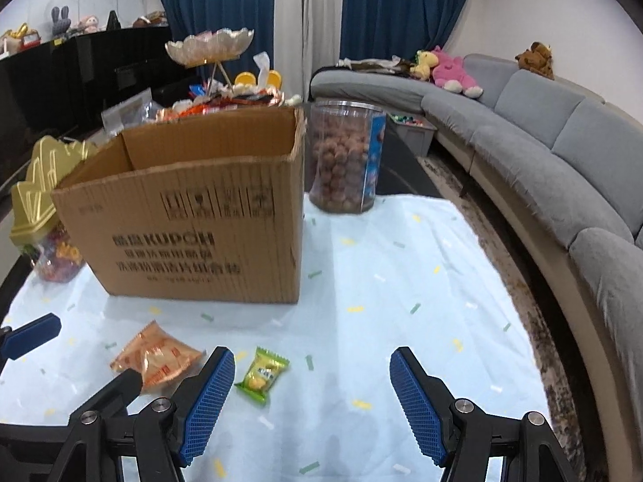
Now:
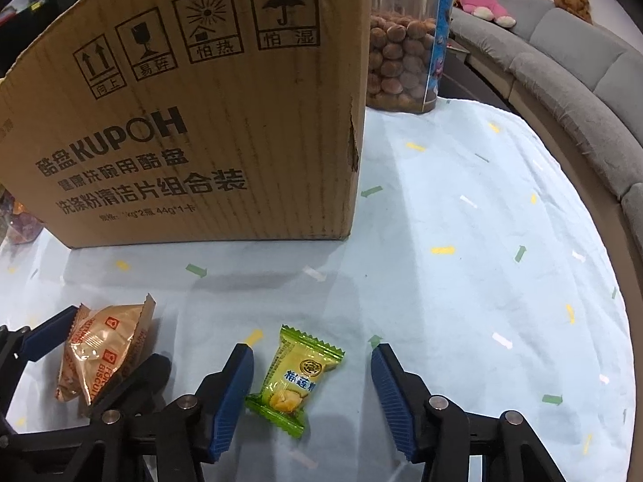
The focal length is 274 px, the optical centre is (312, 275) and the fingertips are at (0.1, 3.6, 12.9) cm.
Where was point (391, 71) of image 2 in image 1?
[337, 185]
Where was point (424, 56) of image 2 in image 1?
[360, 172]
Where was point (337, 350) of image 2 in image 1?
[286, 360]
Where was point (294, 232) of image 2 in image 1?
[266, 299]
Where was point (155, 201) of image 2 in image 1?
[188, 274]
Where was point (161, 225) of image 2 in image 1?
[188, 288]
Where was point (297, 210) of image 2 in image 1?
[267, 287]
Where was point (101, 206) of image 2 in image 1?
[151, 271]
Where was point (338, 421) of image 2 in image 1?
[286, 400]
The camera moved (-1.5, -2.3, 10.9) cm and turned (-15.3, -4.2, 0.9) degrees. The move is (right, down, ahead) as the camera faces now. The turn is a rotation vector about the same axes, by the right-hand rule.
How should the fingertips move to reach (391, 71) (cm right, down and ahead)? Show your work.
Match in image 1: (337, 185)
Lens distortion: too large to triangulate
Depth by eye ≈ 18.1 cm
Right of the camera ≈ 6.9 cm
Down from the camera ≈ -17.8 cm
From the fingertips = (right, down, depth) - fingertips = (6.9, -17.8, 18.1) - (0.1, 3.6, 12.9) = (6.8, -21.4, 5.2) cm
Between the fingers? no
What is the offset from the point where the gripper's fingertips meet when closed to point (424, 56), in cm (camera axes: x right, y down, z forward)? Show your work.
Match in image 1: (360, 172)
Lens distortion: too large to triangulate
Depth by eye ≈ 16.1 cm
Right of the camera ≈ 9.5 cm
Down from the camera ≈ -18.6 cm
From the fingertips = (right, down, depth) - fingertips = (9.5, -18.6, 16.1) - (0.1, 3.6, 12.9) = (9.4, -22.2, 3.2) cm
Between the fingers? no
